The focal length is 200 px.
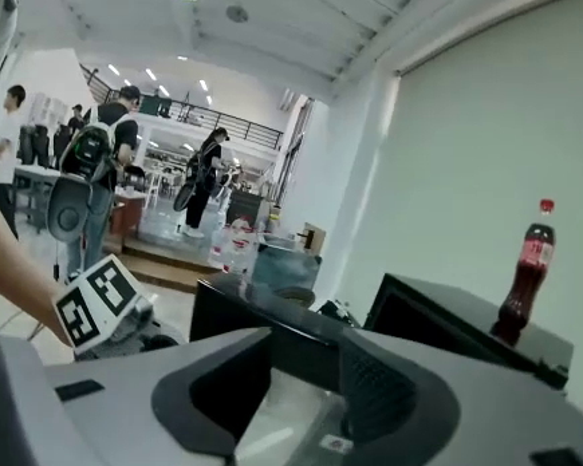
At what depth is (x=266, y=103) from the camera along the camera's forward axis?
20.012ft

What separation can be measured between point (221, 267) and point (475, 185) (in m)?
2.321

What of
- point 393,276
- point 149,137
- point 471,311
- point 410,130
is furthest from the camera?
point 149,137

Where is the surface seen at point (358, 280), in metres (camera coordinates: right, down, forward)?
(0.503, 0.362, 1.452)

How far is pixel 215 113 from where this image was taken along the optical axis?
5888 mm

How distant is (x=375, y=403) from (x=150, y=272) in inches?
92.00

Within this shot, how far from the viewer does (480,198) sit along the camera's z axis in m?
0.686

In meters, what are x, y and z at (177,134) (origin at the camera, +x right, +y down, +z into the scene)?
(-3.697, -3.138, 5.697)

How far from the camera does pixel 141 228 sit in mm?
2538

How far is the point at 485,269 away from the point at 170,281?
2.379m

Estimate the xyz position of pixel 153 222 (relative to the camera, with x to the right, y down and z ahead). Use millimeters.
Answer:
(-2245, -157, 2962)

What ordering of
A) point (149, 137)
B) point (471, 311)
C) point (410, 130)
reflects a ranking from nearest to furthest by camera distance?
point (471, 311) < point (410, 130) < point (149, 137)

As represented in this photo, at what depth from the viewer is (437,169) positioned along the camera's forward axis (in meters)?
0.955

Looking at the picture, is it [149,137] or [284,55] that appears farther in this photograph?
[149,137]

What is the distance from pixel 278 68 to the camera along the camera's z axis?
7.066 feet

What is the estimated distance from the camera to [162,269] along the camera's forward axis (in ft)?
6.533

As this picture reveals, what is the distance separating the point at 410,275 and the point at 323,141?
200.7 cm

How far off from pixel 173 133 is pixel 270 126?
3178 millimetres

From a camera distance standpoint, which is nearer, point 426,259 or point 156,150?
point 426,259

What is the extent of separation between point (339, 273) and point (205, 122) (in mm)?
6713

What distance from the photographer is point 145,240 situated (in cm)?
228.1

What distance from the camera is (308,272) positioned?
5.283ft

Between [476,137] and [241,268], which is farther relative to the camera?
[241,268]
